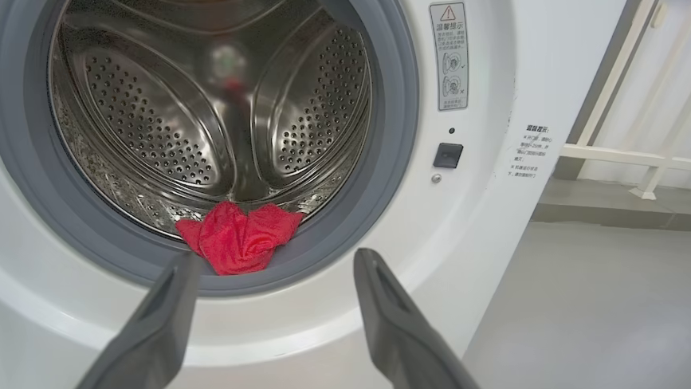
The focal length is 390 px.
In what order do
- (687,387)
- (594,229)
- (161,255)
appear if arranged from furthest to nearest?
1. (594,229)
2. (687,387)
3. (161,255)

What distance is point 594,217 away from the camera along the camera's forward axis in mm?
1491

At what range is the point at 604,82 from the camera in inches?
56.88

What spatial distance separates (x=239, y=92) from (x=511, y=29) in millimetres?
442

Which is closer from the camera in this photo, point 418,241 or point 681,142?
point 418,241

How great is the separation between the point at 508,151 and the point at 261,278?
25.0 cm

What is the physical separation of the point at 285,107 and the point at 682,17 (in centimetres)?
146.0

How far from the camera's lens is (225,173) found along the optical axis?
0.690 metres

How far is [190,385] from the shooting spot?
388 millimetres

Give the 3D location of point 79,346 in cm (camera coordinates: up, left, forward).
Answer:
(-14.9, 25.9, 33.4)

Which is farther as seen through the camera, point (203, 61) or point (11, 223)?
point (203, 61)

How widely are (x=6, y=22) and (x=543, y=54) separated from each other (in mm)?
383

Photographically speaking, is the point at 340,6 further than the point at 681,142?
No

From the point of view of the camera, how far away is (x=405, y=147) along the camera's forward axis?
1.124ft

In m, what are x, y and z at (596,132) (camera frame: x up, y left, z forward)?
(0.222, -0.914, 1.546)

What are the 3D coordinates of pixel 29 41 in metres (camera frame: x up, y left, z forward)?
(0.107, 0.215, 0.241)

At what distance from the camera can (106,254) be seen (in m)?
0.323

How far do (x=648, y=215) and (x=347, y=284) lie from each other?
1.536 meters

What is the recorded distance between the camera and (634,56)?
143.8 cm

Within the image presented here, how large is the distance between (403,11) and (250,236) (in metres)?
0.240

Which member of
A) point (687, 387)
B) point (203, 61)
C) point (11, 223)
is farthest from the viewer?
point (687, 387)

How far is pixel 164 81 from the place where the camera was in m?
0.607

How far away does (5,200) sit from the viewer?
0.917 feet
